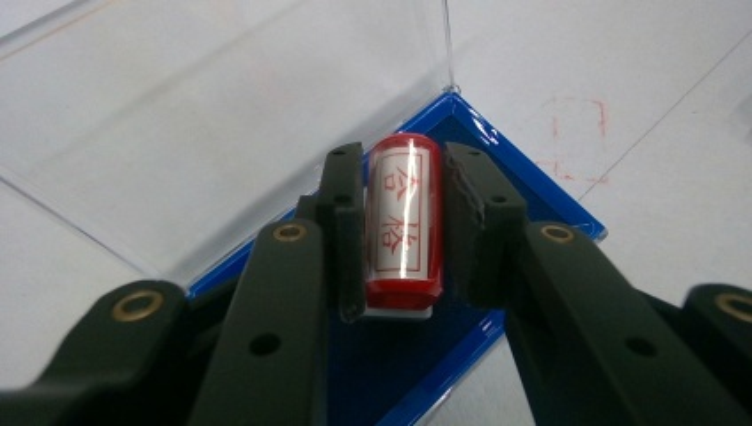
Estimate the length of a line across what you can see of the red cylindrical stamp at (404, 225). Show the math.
Physical size ~ 5.1 cm
Edge pixels: (403, 316), (406, 133)
Size in the image = sqrt((406 - 403)**2 + (316 - 133)**2) = 183 px
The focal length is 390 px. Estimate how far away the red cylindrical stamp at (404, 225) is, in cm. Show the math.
Depth = focal length * physical size / size in the image = 390 * 5.1 / 183 = 10.9 cm
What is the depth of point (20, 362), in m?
0.138
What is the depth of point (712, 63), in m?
0.191
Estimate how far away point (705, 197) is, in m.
0.166
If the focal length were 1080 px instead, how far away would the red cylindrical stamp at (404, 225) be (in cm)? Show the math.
Depth = focal length * physical size / size in the image = 1080 * 5.1 / 183 = 30.1 cm
